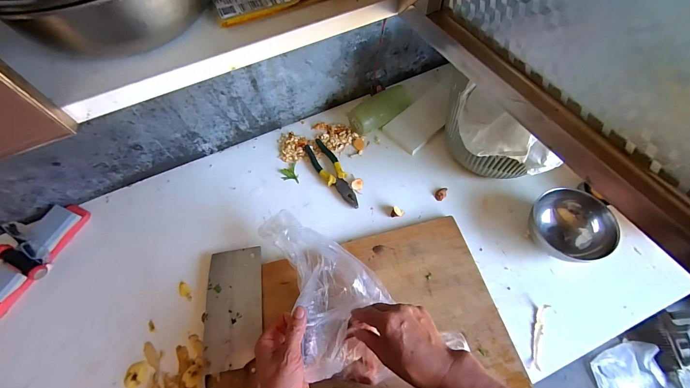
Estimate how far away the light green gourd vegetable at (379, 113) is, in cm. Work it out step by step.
Edge pixels: (351, 128), (406, 88)
Actual span parallel to the image plane ≈ 16.6 cm
Span in the image = √((406 - 351)² + (128 - 88)²) = 68 px
Focal length ≈ 310 px
Distance from the camera = focal length × actual span / span in the image = 310 × 16.6 / 68 = 75.7 cm
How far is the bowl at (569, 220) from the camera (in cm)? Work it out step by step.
Edge pixels: (529, 228), (620, 228)
Actual span parallel to the image plane ≈ 17.3 cm
Span in the image = 620 - 529 = 91 px
Distance from the camera = focal length × actual span / span in the image = 310 × 17.3 / 91 = 58.9 cm
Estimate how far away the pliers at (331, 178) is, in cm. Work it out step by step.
Edge pixels: (303, 148), (357, 202)
Actual span parallel to the image plane ≈ 17.2 cm
Span in the image = √((357 - 303)² + (202 - 148)²) = 76 px
Distance from the camera = focal length × actual span / span in the image = 310 × 17.2 / 76 = 70.2 cm
